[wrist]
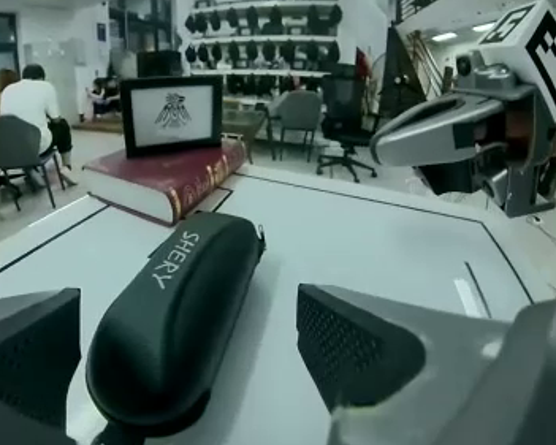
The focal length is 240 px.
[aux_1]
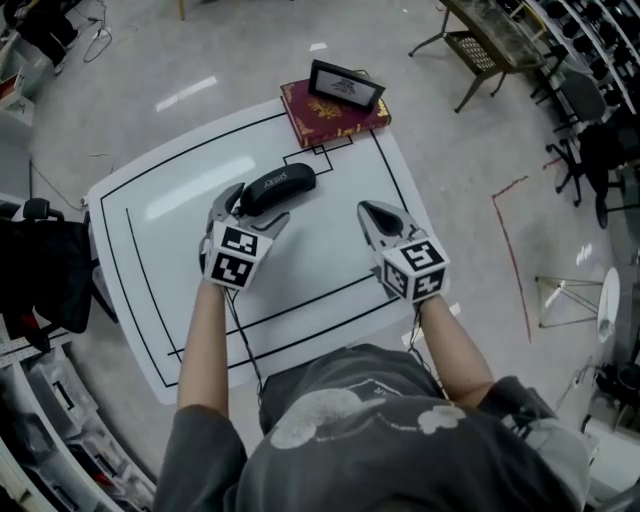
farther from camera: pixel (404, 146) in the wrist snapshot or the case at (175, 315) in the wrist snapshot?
Pixel (404, 146) in the wrist snapshot.

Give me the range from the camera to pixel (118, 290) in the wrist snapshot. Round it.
~17 cm.

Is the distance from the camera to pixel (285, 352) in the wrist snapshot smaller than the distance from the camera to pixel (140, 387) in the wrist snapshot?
No.

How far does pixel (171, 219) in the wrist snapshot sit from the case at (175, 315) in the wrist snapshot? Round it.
~15 cm.

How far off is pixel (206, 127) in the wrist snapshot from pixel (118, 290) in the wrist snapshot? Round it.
~26 cm.

